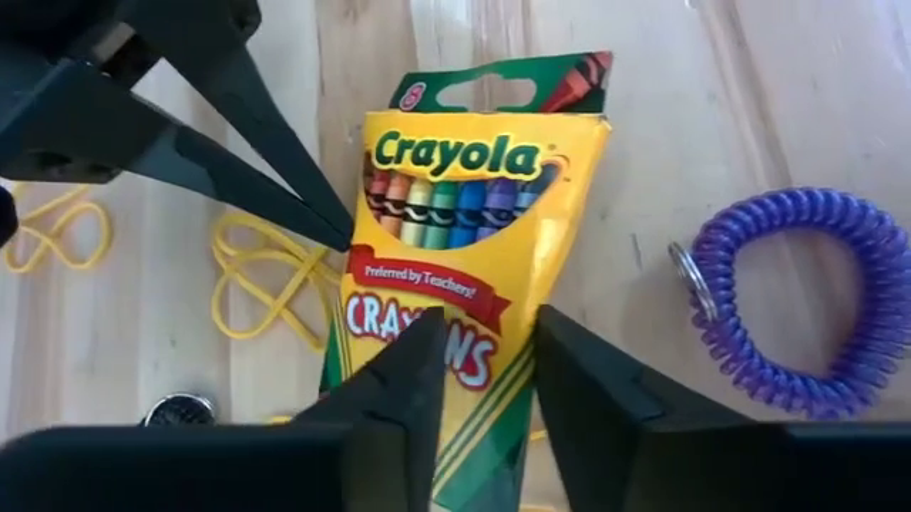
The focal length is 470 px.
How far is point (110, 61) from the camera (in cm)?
9.6
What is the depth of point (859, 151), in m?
0.117
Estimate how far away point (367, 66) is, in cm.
17.6
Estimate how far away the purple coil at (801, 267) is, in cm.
11.0
